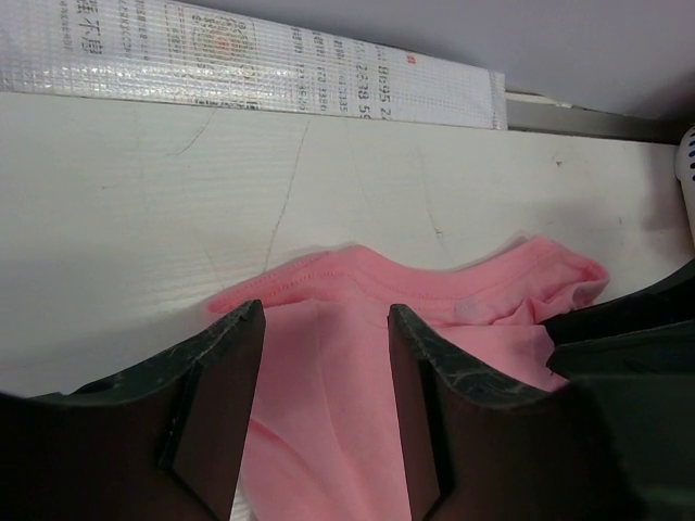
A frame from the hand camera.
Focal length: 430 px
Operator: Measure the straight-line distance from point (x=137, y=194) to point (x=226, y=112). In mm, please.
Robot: 57 millimetres
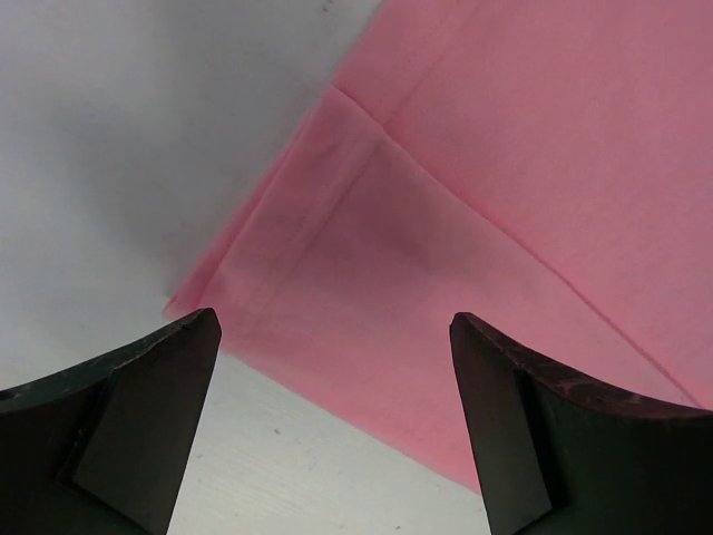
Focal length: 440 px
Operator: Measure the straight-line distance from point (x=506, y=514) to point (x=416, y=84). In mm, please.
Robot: 123 millimetres
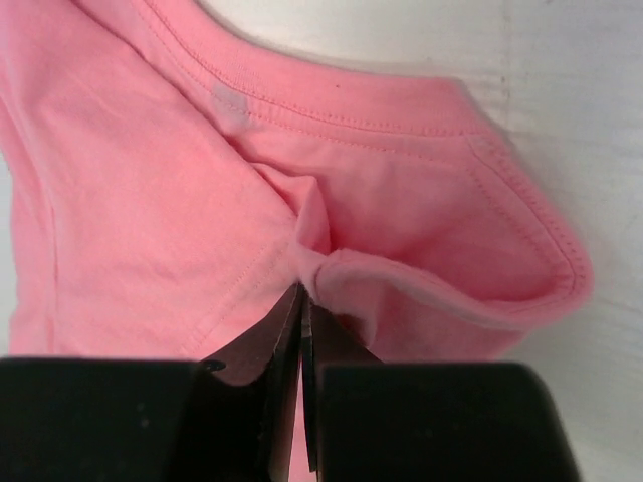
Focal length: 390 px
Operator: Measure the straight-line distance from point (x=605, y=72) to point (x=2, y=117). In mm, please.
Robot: 253 millimetres
